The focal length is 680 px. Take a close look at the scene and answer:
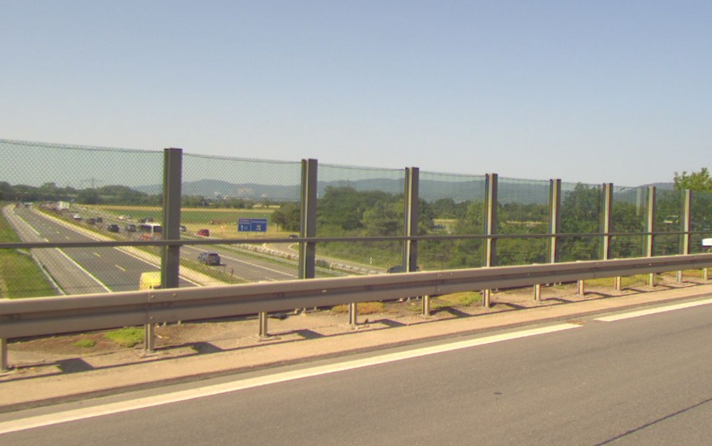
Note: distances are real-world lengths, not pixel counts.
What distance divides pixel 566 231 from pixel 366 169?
510 centimetres

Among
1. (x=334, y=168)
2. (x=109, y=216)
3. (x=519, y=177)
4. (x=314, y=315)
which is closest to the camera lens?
(x=109, y=216)

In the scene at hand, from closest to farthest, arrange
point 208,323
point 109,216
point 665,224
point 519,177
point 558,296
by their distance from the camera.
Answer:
point 109,216, point 208,323, point 558,296, point 519,177, point 665,224

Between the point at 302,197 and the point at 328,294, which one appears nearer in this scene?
the point at 328,294

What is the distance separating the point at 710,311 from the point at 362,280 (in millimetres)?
6253

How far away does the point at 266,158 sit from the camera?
8846 mm

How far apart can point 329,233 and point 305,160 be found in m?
1.07

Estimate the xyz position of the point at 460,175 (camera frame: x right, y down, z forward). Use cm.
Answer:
(179, -78, 1150)

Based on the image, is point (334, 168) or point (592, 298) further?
point (592, 298)

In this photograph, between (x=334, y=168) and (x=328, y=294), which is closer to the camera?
(x=328, y=294)

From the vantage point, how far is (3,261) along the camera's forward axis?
6.88 meters

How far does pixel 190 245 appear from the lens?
8257mm

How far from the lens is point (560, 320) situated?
9690 mm

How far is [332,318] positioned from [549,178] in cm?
638

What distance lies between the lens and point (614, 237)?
14.5 metres

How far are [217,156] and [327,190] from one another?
172 cm

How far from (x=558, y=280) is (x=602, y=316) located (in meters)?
0.94

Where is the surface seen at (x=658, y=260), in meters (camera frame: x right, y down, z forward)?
(5.81, 0.69, 13.03)

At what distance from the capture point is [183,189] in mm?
8116

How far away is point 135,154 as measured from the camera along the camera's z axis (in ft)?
25.4

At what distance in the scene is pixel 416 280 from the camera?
8765mm

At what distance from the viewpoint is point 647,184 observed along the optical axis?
15.8 m

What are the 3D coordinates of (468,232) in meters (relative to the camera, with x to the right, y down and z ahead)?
(1.91, 0.16, 11.47)
